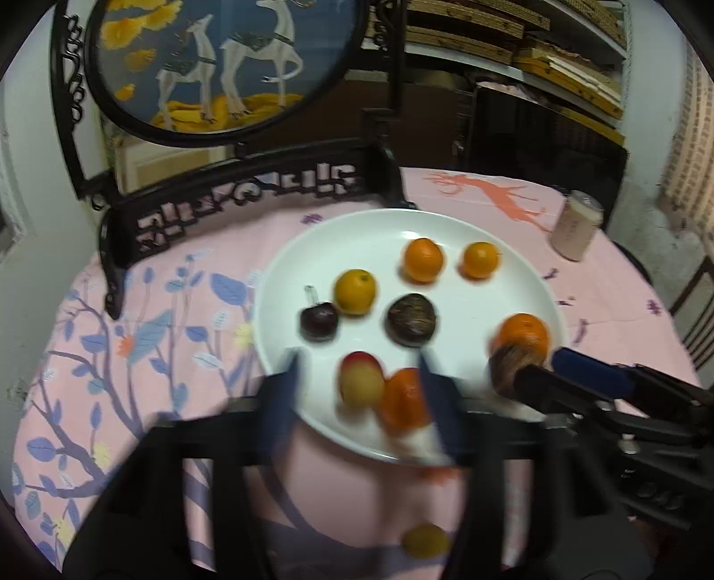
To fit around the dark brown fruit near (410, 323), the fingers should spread 3.7 cm.
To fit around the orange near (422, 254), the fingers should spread 3.6 cm.
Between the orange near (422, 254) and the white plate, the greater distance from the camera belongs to the white plate.
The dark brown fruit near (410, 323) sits 19.3 cm from the camera.
